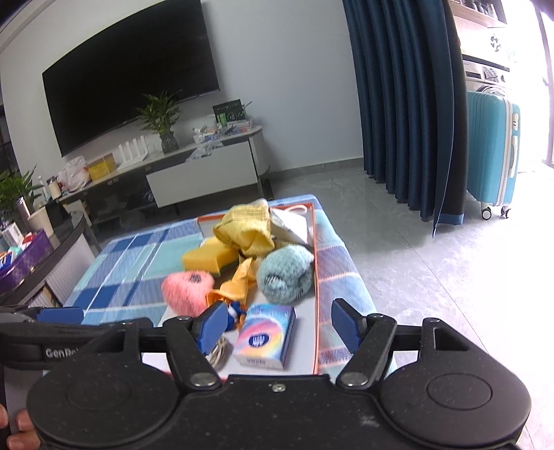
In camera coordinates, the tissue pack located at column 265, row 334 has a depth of 24.9 cm.
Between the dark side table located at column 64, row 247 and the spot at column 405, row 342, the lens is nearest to the spot at column 405, row 342.
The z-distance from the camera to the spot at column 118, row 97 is 126.0 cm.
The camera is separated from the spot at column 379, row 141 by 130.2 cm.
